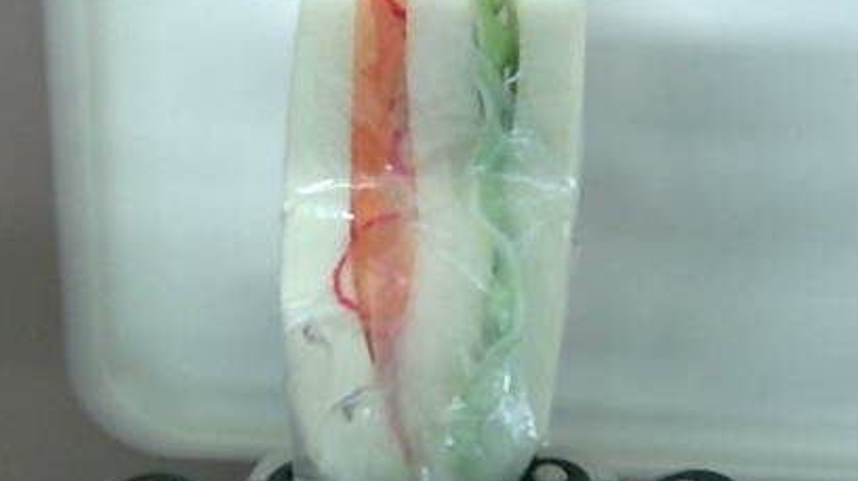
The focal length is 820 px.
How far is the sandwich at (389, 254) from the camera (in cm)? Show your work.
Real size ~ 4.0 cm
Edges: (285, 248), (568, 265)
Size in the image = sqrt((568 - 285)**2 + (265 - 248)**2) = 284 px
Distance = focal length * real size / size in the image = 820 * 4.0 / 284 = 11.5 cm
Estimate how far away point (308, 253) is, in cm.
11.3
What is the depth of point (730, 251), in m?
0.266
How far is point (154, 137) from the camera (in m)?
0.250
